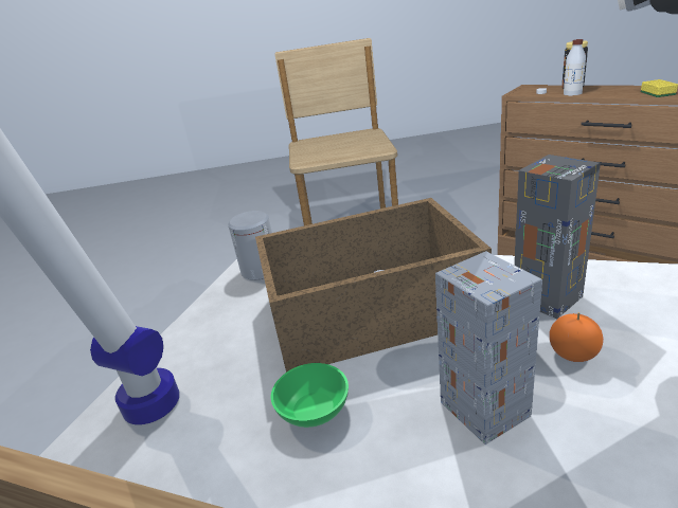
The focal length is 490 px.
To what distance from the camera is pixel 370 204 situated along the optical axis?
266.2cm

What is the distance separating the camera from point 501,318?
45.1cm

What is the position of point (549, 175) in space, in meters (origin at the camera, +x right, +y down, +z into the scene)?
(0.264, -0.099, 0.610)

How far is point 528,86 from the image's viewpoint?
1800 mm

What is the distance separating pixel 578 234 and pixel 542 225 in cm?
5.1

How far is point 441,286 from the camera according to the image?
1.616ft

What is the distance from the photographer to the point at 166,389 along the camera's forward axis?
0.616m

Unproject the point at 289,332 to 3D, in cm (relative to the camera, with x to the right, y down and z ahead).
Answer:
(-6.4, 10.2, 62.9)

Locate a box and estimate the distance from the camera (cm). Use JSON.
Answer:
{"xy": [556, 227], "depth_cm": 62.8}

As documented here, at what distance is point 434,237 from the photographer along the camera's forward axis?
0.815 meters

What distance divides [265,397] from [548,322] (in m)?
0.403

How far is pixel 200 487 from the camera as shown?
523 mm

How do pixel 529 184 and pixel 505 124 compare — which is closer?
pixel 529 184

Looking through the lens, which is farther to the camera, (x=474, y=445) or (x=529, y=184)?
(x=529, y=184)

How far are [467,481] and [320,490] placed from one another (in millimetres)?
150

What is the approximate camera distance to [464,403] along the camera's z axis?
1.743 ft

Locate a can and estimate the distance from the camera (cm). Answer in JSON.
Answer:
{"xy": [246, 241], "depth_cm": 85.1}

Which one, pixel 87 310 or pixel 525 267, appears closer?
pixel 87 310

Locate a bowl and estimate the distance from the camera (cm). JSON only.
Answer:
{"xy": [309, 394], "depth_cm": 61.7}

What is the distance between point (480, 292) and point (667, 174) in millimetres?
1388
